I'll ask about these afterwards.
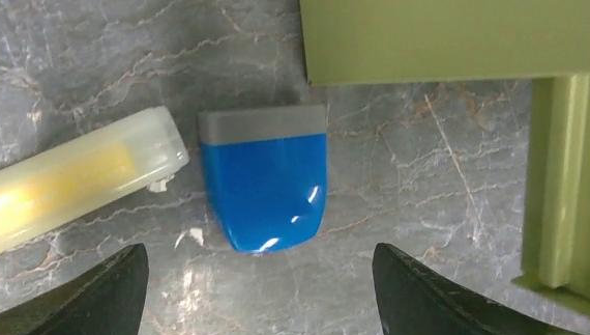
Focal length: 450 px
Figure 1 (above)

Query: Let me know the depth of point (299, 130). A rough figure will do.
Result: 16cm
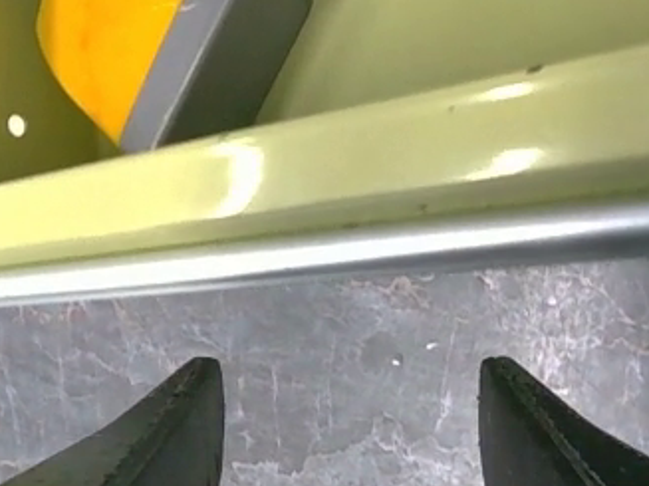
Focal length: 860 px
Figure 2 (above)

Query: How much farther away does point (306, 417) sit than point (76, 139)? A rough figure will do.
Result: 7cm
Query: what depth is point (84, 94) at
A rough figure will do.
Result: 18cm
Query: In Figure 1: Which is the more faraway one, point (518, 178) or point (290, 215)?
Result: point (518, 178)
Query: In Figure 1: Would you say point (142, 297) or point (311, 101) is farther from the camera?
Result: point (311, 101)
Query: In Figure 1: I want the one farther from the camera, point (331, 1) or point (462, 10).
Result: point (331, 1)
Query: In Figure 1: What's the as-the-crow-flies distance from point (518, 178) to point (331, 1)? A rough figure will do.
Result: 15cm
